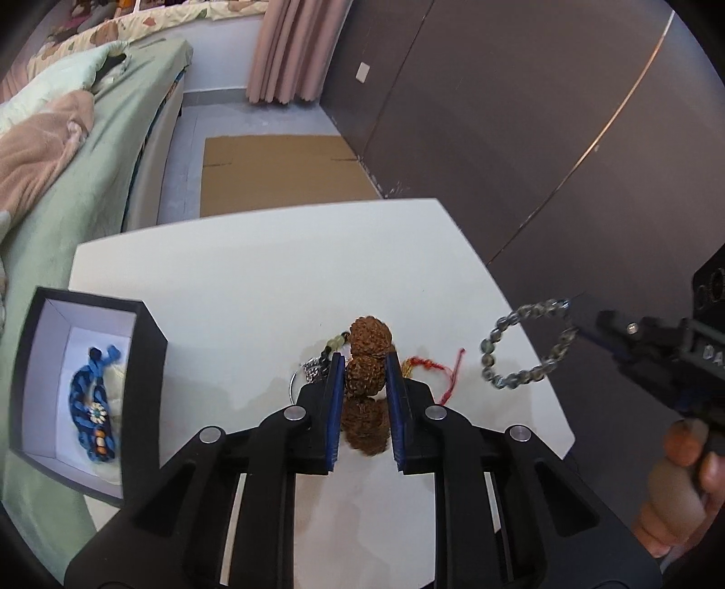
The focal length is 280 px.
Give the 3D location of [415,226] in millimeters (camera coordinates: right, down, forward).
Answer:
(62, -75, 318)

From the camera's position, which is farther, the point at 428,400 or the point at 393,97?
the point at 393,97

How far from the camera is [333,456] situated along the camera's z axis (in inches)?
2.79

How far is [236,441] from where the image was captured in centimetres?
6.8

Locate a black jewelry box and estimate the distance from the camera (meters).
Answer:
(150,344), 0.131 meters

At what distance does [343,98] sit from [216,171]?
773 millimetres

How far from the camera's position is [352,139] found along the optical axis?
3.947ft

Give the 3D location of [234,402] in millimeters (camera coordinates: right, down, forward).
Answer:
(-87, 76, 164)

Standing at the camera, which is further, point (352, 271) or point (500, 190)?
point (500, 190)

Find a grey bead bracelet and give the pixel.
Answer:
[525, 349]

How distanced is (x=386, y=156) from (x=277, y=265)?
0.948 m

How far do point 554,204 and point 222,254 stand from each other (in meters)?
0.649

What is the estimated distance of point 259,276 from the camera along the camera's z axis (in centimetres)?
22.2

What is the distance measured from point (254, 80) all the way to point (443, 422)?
162.0cm

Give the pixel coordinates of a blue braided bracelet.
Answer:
(92, 407)

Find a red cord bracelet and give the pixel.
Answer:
[447, 369]

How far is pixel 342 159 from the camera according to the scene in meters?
1.162

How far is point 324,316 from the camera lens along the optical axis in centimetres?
22.3

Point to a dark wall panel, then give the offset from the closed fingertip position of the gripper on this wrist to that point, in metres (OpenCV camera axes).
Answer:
[520,113], offset (0.393, -0.474, 0.374)

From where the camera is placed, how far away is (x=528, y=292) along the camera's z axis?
612 mm

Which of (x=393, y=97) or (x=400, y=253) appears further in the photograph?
(x=393, y=97)

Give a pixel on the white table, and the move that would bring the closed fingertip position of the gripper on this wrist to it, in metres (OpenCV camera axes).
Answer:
[254, 271], offset (-0.091, -0.051, 0.092)

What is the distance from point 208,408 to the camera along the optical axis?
15.5cm
